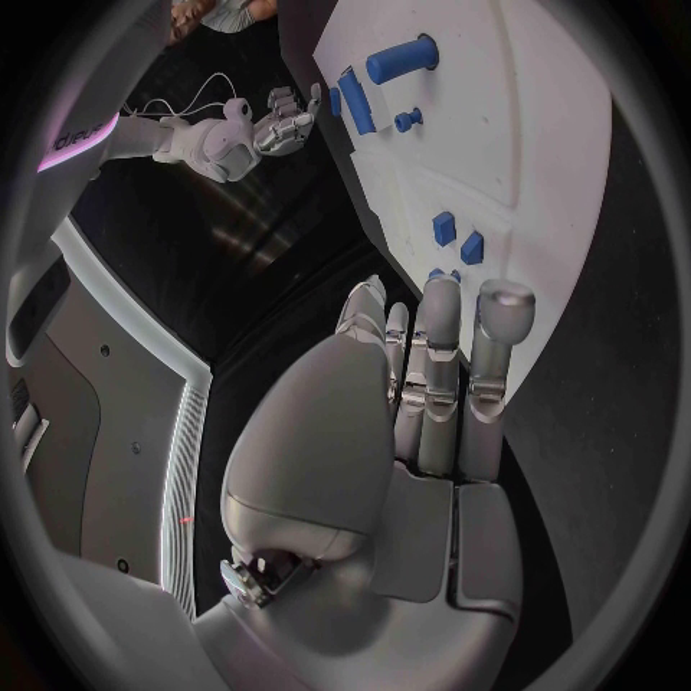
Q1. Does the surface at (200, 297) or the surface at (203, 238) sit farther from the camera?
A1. The surface at (200, 297).

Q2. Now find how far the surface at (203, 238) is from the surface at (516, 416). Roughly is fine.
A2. Approximately 113 centimetres.

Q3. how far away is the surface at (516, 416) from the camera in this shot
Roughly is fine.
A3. Approximately 19 centimetres.

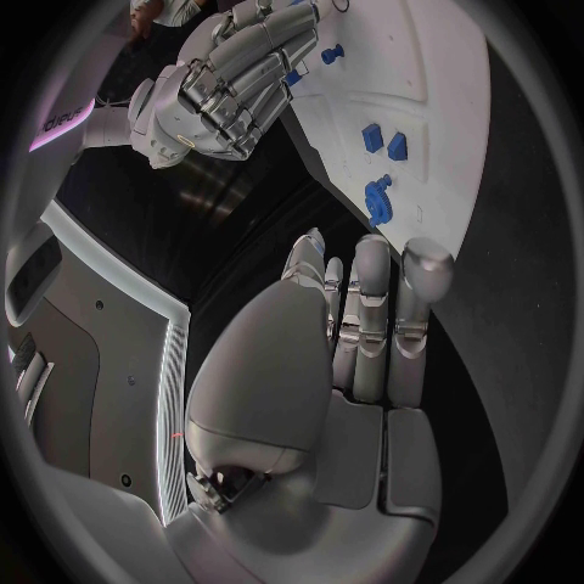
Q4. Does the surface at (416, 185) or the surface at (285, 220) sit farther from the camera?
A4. The surface at (285, 220).

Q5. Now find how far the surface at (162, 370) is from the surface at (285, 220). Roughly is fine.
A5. Approximately 145 centimetres.

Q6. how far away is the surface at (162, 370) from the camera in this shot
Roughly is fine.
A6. Approximately 115 centimetres.

